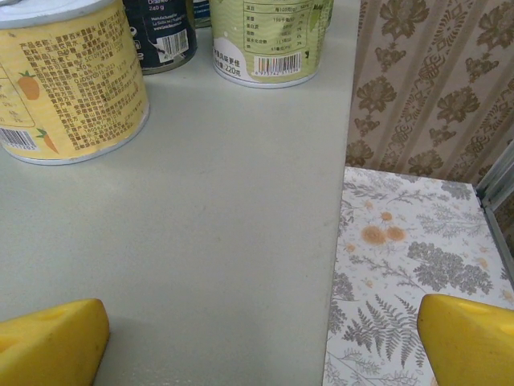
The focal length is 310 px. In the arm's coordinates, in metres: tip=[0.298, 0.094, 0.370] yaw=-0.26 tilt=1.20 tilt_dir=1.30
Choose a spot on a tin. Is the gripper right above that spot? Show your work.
Tin: at (161, 23)
Spot straight below the gripper: (262, 323)
Gap right in the picture ≈ -0.058 m
Gap up in the picture ≈ 0.163 m
Picture right, in the arm's axes = (cos(yaw), sin(yaw)) = (cos(-0.26), sin(-0.26)) = (0.966, -0.257)
Picture up, in the arm's axes = (-sin(yaw), cos(yaw)) = (0.257, 0.966)
Move = gap right · picture right + gap up · picture up = -0.058 · (0.966, -0.257) + 0.163 · (0.257, 0.966) = (-0.014, 0.172) m
Target = tip + move = (0.298, 0.094) + (-0.014, 0.172) = (0.284, 0.266) m
Length of the move = √((-0.014)² + 0.172²) = 0.173 m
Lined up (within 0.02 m)? 0.173 ≥ 0.02, so no
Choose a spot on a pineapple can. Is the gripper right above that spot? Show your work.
Pineapple can: at (268, 40)
Spot straight below the gripper: (262, 323)
Gap right in the picture ≈ 0.006 m
Gap up in the picture ≈ 0.142 m
Picture right, in the arm's axes = (cos(yaw), sin(yaw)) = (cos(-0.26), sin(-0.26)) = (0.966, -0.257)
Picture up, in the arm's axes = (-sin(yaw), cos(yaw)) = (0.257, 0.966)
Move = gap right · picture right + gap up · picture up = 0.006 · (0.966, -0.257) + 0.142 · (0.257, 0.966) = (0.042, 0.136) m
Target = tip + move = (0.298, 0.094) + (0.042, 0.136) = (0.340, 0.230) m
Length of the move = √(0.042² + 0.136²) = 0.142 m
Lined up (within 0.02 m)? 0.142 ≥ 0.02, so no
